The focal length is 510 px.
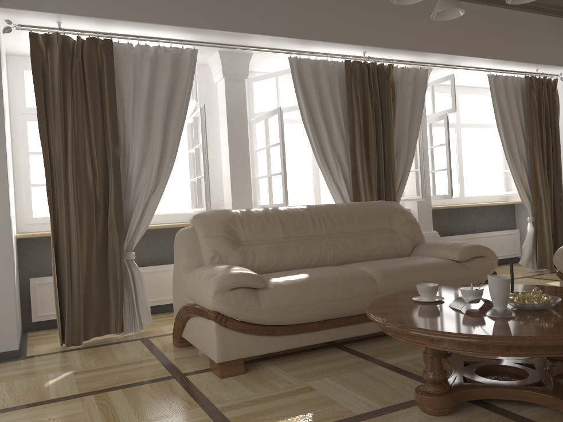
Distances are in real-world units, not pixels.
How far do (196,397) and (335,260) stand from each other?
1.50m

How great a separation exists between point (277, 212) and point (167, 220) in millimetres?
1557

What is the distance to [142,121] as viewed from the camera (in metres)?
3.85

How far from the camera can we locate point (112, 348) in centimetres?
343

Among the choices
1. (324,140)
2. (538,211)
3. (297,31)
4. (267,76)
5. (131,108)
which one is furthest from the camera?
(538,211)

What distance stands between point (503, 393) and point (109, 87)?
10.4 feet

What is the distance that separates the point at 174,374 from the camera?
110 inches

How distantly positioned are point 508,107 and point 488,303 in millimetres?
3957

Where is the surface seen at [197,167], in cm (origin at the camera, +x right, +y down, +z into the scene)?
(-75, -39, 455)

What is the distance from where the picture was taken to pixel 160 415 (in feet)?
7.30

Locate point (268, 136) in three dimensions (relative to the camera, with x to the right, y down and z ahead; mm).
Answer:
(-124, -714, 4868)

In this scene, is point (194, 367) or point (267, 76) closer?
point (194, 367)

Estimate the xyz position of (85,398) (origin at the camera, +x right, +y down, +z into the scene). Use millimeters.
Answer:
(-965, 924, 2503)

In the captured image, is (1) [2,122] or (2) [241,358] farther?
(1) [2,122]

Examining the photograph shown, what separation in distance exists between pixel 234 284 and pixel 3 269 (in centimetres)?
166

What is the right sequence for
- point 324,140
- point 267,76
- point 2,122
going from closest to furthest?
point 2,122, point 324,140, point 267,76

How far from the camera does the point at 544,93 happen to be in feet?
19.0

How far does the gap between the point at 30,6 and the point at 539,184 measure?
5.19 meters

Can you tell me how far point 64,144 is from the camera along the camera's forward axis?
357 centimetres

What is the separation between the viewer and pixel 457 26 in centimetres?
507

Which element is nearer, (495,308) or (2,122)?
(495,308)

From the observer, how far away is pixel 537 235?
569cm

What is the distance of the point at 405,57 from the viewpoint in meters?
5.02
